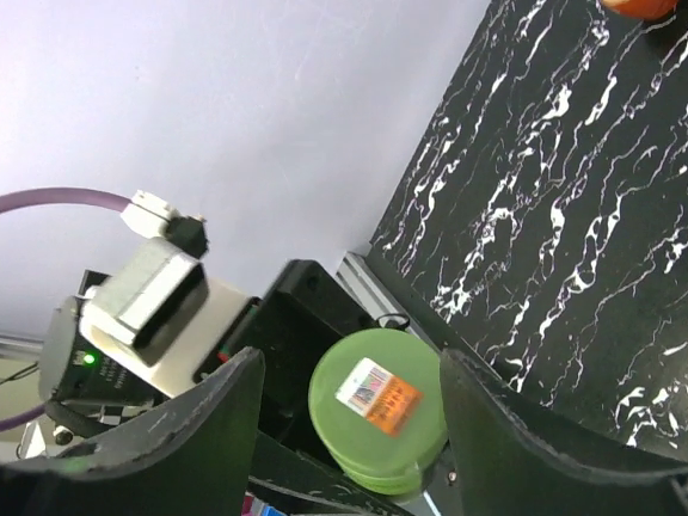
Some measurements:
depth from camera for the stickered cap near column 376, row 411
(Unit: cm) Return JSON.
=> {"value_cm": 16.0}
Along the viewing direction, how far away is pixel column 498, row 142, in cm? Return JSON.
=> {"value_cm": 59.5}
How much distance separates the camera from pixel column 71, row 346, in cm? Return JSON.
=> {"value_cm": 22.9}
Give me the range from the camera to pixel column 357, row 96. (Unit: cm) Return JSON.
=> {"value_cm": 72.6}
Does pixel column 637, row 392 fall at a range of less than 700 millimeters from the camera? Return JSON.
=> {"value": true}
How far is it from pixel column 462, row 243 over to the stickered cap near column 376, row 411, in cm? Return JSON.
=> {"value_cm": 47.0}
